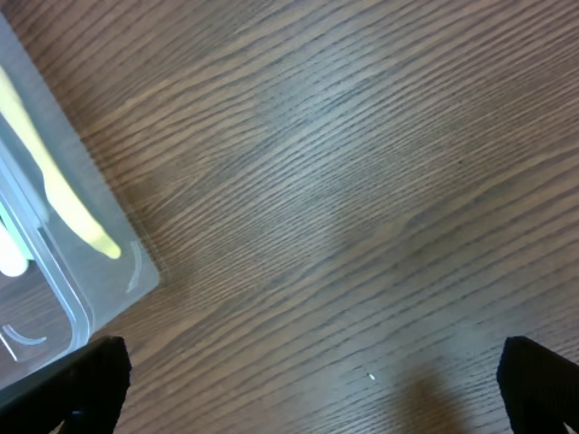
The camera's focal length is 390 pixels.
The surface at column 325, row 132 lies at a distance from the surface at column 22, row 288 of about 278 mm.
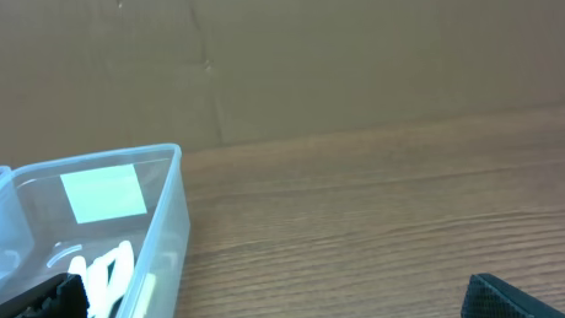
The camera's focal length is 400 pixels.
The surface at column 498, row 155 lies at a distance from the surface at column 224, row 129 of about 384 mm.
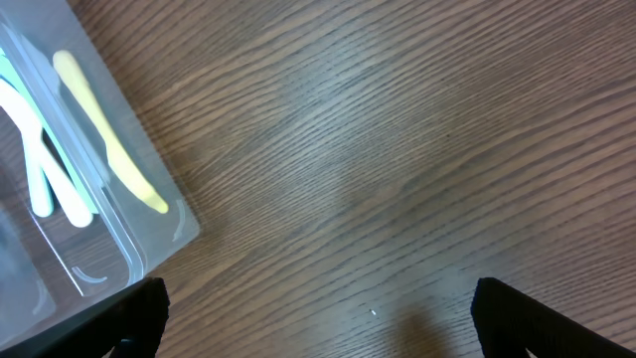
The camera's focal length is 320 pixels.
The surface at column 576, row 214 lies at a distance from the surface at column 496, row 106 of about 100 mm.
